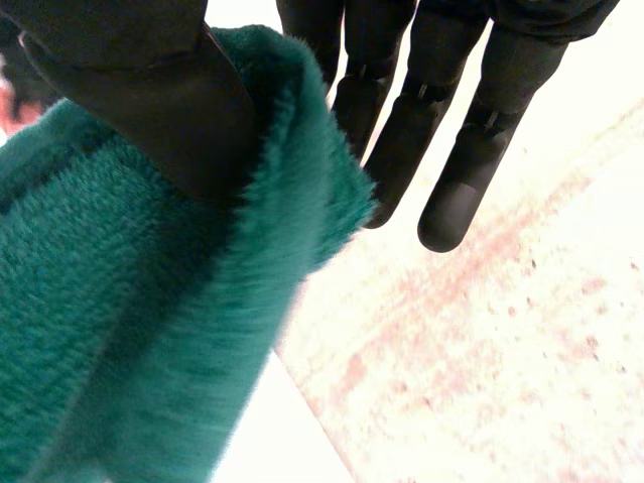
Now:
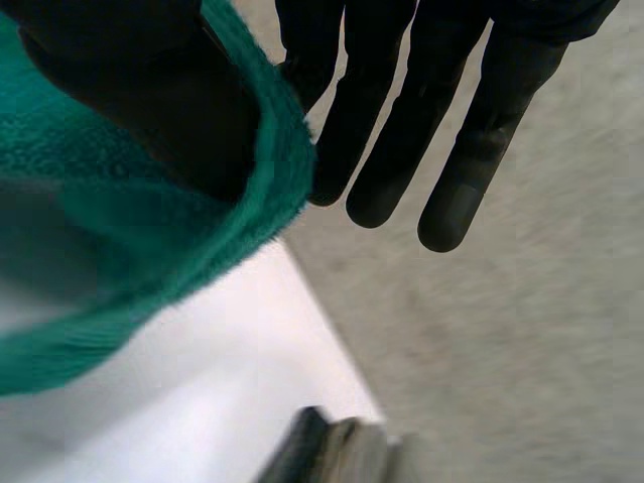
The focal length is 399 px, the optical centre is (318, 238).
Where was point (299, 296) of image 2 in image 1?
out of view
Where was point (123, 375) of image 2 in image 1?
out of view
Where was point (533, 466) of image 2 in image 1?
out of view
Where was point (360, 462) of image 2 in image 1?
out of view
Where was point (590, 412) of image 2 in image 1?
out of view
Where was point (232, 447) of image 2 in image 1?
out of view
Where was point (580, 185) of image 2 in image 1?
out of view
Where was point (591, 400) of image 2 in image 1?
out of view
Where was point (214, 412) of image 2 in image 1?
out of view
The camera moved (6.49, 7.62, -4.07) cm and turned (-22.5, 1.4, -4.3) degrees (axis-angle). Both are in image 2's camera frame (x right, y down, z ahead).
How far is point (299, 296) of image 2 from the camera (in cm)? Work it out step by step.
In image 1: out of view, so can't triangulate
Depth ≈ 68.3 cm
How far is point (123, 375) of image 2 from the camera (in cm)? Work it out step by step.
In image 1: out of view, so can't triangulate
Depth ≈ 33.0 cm
